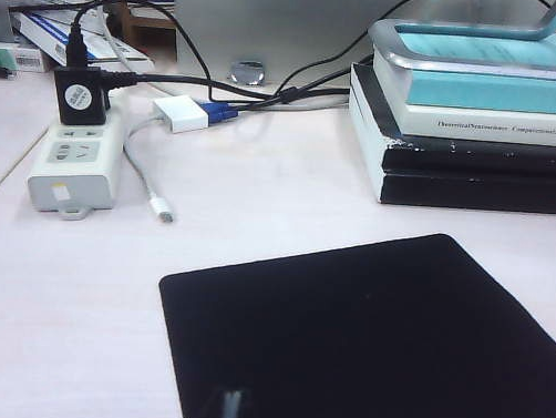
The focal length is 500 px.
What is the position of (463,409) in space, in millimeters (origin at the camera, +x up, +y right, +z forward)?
(-102, 95, 260)

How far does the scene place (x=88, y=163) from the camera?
376mm

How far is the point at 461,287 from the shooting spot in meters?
0.338

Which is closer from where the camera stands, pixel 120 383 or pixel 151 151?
pixel 120 383

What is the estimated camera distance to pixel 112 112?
0.452 meters

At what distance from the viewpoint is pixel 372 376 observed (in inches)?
10.75

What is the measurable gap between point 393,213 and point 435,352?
0.143m

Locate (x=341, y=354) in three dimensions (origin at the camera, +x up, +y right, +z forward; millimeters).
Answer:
(-81, 36, 284)

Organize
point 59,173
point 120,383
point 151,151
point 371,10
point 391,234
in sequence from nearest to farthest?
1. point 120,383
2. point 59,173
3. point 391,234
4. point 151,151
5. point 371,10

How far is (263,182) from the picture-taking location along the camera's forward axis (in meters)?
0.437

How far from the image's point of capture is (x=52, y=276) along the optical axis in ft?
1.061

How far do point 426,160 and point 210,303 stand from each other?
0.216 meters

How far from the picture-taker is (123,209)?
0.390 m

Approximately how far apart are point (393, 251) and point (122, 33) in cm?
51.5

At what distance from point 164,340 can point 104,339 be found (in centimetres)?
3.3

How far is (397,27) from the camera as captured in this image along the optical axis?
1.688 feet

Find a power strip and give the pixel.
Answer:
(78,161)

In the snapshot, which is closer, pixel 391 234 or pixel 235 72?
pixel 391 234
